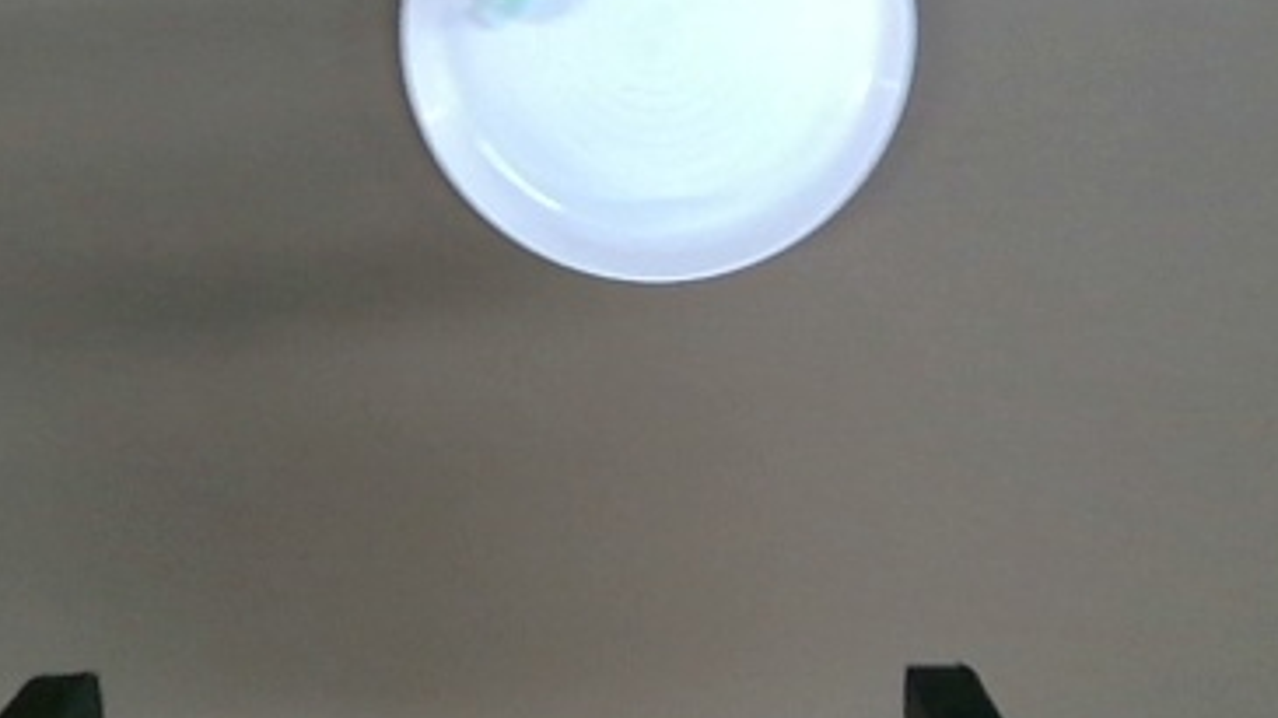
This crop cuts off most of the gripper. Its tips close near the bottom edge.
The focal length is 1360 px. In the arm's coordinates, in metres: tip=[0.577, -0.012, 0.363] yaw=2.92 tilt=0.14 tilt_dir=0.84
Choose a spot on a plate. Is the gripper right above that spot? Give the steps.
Plate: at (677, 110)
Going straight down, the gripper lands at: (624, 131)
Gap right in the picture ~ 0.021 m
Gap up in the picture ~ 0.008 m
Picture right, in the arm's axes = (cos(yaw), sin(yaw)) = (cos(2.92), sin(2.92)) = (-0.976, 0.220)
Picture up, in the arm's axes = (-sin(yaw), cos(yaw)) = (-0.220, -0.976)
Move = gap right * picture right + gap up * picture up = 0.021 * (-0.976, 0.220) + 0.008 * (-0.220, -0.976) = (-0.022, -0.003) m
Goal = tip + move = (0.577, -0.012) + (-0.022, -0.003) = (0.555, -0.015) m
Distance to move = sqrt((-0.022)**2 + (-0.003)**2) = 0.022 m
Lined up (within 0.02 m)? 0.022 >= 0.02, so no
